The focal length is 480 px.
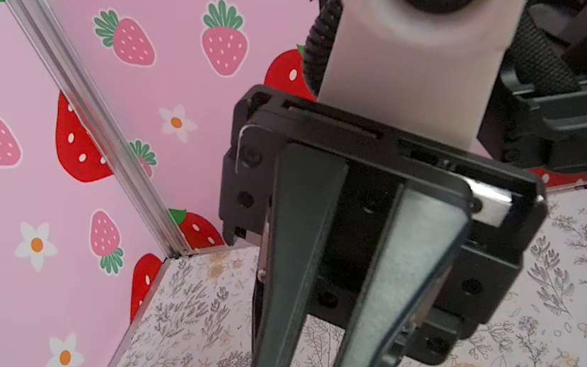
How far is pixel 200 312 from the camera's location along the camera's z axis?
0.68m

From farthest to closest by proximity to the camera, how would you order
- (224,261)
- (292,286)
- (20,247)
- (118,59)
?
(224,261) > (118,59) > (20,247) > (292,286)

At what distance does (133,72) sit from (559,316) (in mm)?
617

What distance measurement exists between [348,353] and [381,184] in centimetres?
5.1

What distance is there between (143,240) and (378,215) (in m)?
0.73

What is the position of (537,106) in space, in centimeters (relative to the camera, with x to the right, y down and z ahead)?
(10.2, -3.0, 20.6)

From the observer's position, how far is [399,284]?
12.1 centimetres

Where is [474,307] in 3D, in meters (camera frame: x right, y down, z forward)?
(0.062, 0.040, 0.166)

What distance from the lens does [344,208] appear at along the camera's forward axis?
15.3cm

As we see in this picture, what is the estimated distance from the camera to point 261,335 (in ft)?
0.37

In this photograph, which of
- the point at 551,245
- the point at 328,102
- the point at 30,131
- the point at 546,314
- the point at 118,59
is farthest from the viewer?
the point at 118,59

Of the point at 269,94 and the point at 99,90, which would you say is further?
the point at 99,90

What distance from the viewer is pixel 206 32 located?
646 millimetres

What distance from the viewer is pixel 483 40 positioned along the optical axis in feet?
0.36

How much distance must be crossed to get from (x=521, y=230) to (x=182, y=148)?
667 millimetres

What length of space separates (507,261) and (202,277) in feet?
2.09

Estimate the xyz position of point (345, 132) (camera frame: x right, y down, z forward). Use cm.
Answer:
(1.6, -1.5, 15.2)

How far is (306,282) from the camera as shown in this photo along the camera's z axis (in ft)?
0.39

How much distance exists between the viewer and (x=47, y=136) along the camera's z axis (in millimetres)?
670

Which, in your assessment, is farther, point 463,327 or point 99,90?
point 99,90

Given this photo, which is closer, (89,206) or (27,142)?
(27,142)

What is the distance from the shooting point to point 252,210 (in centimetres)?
17.5

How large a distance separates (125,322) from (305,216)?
699 mm
